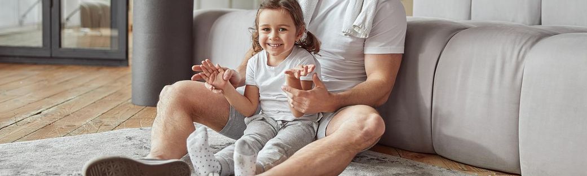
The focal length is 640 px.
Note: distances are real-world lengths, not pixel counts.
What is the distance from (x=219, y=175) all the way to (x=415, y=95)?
747 mm

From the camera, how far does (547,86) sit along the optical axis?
4.89 feet

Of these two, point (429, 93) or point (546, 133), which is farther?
point (429, 93)

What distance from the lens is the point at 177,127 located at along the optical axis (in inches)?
62.0

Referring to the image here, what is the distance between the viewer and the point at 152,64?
103 inches

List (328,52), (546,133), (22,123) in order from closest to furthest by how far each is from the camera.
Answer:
1. (546,133)
2. (328,52)
3. (22,123)

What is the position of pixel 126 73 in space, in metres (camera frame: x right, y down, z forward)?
(-1.01, -0.09, 3.89)

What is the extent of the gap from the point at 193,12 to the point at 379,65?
3.95 ft

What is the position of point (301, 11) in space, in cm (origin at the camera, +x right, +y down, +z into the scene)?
(2, -20, 165)

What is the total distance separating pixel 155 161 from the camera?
140 cm

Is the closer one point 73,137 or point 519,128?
point 519,128

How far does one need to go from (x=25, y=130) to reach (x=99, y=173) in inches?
37.1

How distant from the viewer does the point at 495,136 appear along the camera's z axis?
1.66 meters

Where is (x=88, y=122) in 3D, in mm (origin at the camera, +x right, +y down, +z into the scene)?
(-733, 122, 2304)

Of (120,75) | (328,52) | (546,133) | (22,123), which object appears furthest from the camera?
(120,75)

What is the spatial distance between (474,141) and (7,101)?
1.92 meters

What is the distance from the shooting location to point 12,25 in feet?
13.5

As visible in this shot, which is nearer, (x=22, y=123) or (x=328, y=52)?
(x=328, y=52)

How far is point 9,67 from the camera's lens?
3.88 metres

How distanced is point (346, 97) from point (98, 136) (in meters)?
0.86

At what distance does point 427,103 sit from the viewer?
182 centimetres

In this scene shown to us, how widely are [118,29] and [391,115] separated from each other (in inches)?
104

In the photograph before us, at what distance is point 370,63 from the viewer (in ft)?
5.65
